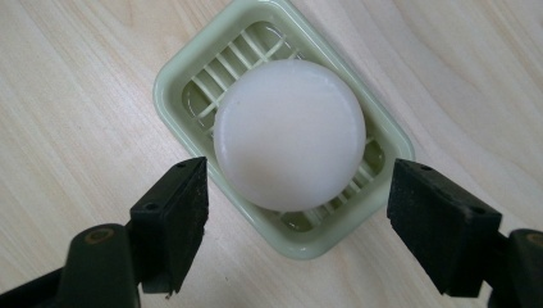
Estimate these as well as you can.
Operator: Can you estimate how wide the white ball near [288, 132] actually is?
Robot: My estimate is 64 millimetres.
